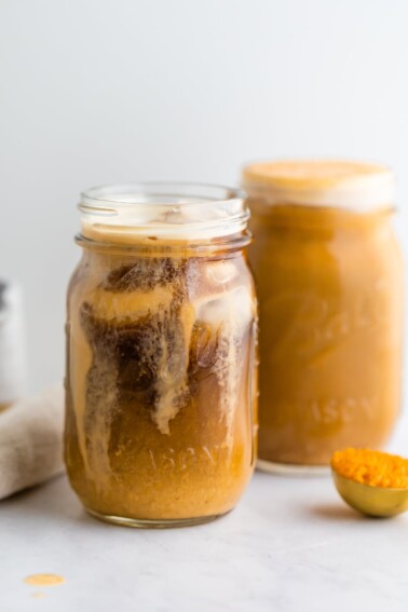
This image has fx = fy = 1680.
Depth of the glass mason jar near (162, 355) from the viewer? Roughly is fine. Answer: 68 cm.
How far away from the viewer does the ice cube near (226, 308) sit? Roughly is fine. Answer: 69 cm.
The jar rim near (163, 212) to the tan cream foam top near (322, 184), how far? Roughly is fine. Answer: 9 cm.
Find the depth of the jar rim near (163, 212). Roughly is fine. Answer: 70 cm.
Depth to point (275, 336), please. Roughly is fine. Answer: 76 cm.
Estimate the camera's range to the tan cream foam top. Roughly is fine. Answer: 75 cm.
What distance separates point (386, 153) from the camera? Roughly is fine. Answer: 90 cm.
